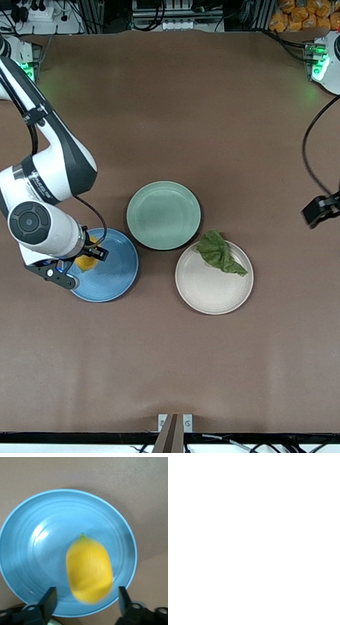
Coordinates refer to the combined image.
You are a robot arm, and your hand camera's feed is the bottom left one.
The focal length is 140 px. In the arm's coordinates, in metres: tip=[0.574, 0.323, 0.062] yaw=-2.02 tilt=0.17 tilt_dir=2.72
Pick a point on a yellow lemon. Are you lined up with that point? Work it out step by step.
Yellow lemon: at (89, 574)
Spot straight below the gripper: (88, 582)
Offset right in the picture ≈ 0.001 m
Offset up in the picture ≈ 0.012 m
Picture right, in the arm's axes = (cos(yaw), sin(yaw)) = (cos(-2.02), sin(-2.02)) = (-0.434, -0.901)
Picture up, in the arm's axes = (-sin(yaw), cos(yaw)) = (0.901, -0.434)
Move = offset right · picture right + offset up · picture up = 0.001 · (-0.434, -0.901) + 0.012 · (0.901, -0.434) = (0.010, -0.006) m
New position = tip + move = (0.574, 0.323) + (0.010, -0.006) = (0.584, 0.317) m
Distance to move = √(0.010² + (-0.006)²) = 0.012 m
Lined up (within 0.02 m)? 0.012 < 0.02, so yes
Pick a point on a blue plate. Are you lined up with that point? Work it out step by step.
Blue plate: at (26, 544)
Spot straight below the gripper: (88, 582)
Offset right in the picture ≈ -0.100 m
Offset up in the picture ≈ 0.041 m
Picture right, in the arm's axes = (cos(yaw), sin(yaw)) = (cos(-2.02), sin(-2.02)) = (-0.434, -0.901)
Picture up, in the arm's axes = (-sin(yaw), cos(yaw)) = (0.901, -0.434)
Move = offset right · picture right + offset up · picture up = -0.100 · (-0.434, -0.901) + 0.041 · (0.901, -0.434) = (0.080, 0.072) m
New position = tip + move = (0.574, 0.323) + (0.080, 0.072) = (0.654, 0.395) m
Distance to move = √(0.080² + 0.072²) = 0.108 m
Lined up (within 0.02 m)? 0.108 ≥ 0.02, so no
